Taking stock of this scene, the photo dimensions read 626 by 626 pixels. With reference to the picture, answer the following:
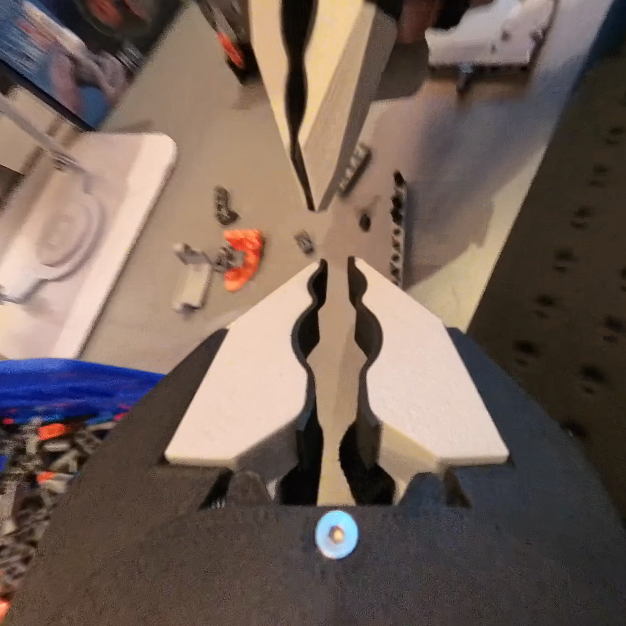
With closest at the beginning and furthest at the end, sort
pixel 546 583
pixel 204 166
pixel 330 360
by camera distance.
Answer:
pixel 546 583
pixel 330 360
pixel 204 166

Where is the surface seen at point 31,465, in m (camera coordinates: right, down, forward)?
(-0.180, 0.098, 0.242)

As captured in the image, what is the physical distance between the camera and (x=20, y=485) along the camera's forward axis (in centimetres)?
23.8

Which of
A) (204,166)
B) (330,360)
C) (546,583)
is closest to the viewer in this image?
(546,583)

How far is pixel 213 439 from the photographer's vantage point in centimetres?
6.9

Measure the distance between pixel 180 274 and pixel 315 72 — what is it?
0.618 ft

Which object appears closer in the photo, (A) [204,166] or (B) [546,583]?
(B) [546,583]

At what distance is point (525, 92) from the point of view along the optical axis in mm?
183

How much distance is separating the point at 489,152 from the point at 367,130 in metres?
0.082

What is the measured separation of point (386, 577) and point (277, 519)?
0.056 feet

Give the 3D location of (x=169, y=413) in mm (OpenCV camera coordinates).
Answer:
(-30, 21, 75)

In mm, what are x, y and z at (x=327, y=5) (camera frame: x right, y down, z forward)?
(5, -91, 96)

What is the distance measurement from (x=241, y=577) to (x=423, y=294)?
0.154 m

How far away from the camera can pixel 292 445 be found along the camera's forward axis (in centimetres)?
7.2

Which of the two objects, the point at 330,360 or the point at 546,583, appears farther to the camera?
the point at 330,360

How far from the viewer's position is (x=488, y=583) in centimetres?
4.4

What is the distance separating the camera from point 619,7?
0.512 ft

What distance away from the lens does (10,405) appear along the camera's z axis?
0.737 ft

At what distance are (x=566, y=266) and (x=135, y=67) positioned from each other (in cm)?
45.3

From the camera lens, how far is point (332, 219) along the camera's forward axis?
8.51 inches

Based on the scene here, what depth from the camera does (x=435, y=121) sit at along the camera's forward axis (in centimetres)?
20.3

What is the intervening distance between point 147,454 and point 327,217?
0.589 feet
